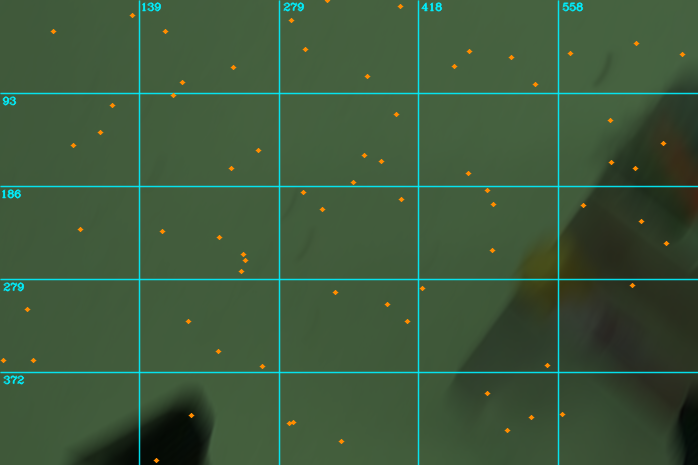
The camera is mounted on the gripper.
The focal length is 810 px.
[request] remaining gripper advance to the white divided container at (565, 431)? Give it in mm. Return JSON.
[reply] {"result_mm": 117}
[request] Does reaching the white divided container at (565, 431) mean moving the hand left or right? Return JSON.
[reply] {"result": "right"}
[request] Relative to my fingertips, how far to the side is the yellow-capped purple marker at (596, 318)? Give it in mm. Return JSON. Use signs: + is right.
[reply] {"right_mm": 55}
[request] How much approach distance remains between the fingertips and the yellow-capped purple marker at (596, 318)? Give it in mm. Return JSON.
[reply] {"result_mm": 102}
